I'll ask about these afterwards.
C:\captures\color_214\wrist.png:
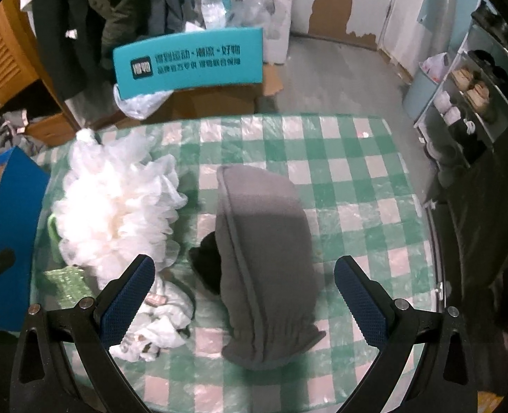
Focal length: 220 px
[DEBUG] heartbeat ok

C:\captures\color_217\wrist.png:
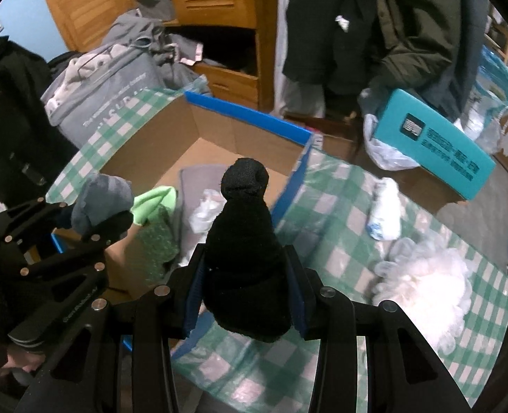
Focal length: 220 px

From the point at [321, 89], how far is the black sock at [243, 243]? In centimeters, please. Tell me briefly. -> Close to 79.5cm.
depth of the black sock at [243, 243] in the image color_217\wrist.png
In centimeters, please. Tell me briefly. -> Estimated at 10.0cm.
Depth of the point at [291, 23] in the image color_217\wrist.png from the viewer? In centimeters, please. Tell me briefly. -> It's about 38.6cm away.
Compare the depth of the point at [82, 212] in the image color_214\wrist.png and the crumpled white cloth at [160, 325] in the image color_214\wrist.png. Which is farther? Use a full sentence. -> The crumpled white cloth at [160, 325] in the image color_214\wrist.png is the farther one.
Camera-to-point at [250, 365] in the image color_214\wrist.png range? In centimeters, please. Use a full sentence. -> The camera is 13.8cm from the point at [250, 365] in the image color_214\wrist.png.
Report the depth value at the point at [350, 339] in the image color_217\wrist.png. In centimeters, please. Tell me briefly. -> Roughly 5.2cm from the viewpoint.
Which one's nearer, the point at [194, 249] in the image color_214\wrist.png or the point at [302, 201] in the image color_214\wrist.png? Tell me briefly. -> The point at [194, 249] in the image color_214\wrist.png is nearer.
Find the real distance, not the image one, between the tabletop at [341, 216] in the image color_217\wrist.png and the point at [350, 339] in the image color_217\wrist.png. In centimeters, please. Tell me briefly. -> That's roughly 26.0cm.
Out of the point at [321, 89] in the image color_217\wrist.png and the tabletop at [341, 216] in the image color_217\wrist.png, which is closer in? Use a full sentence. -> The tabletop at [341, 216] in the image color_217\wrist.png is nearer the lens.
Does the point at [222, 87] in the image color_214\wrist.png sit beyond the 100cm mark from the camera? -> no
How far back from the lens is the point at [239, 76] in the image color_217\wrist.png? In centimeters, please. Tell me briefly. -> I'd estimate 73.5cm.
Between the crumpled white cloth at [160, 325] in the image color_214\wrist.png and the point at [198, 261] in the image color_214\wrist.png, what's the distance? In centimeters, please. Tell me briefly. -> 7.9cm
